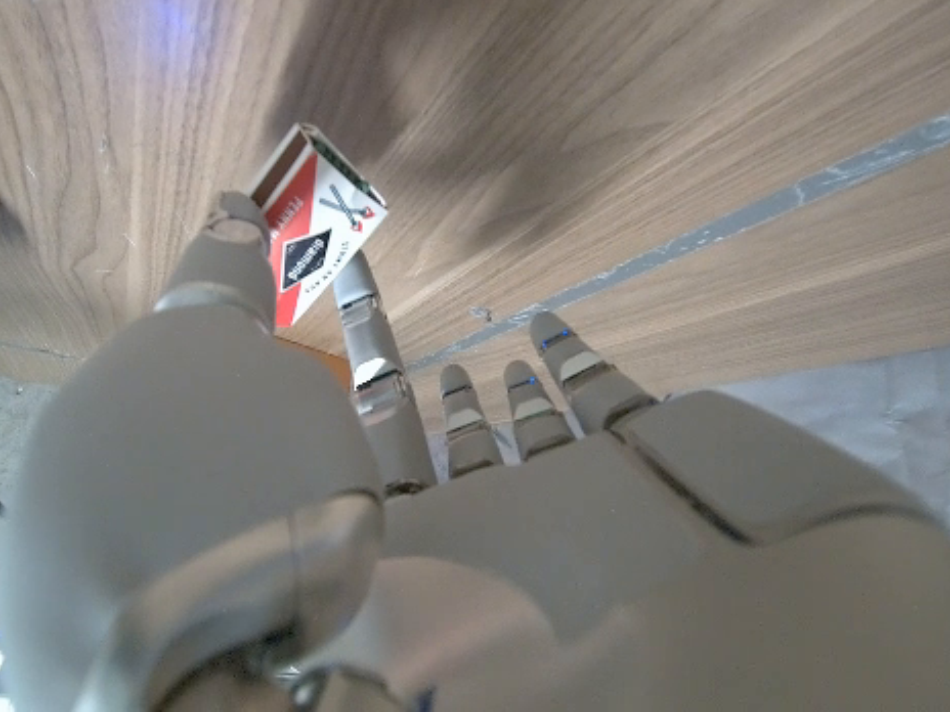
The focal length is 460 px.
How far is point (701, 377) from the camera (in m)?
0.44
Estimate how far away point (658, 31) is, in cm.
13.8
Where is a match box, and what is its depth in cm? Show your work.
Pixel: (310, 230)
Edges: (254, 192), (343, 264)
Size in the image = √((343 − 254)² + (264 − 192)²) = 114 px
Real size ≈ 3.2 cm
Depth = focal length × real size ÷ size in the image = 460 × 3.2 ÷ 114 = 12.9 cm
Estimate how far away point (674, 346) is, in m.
0.37
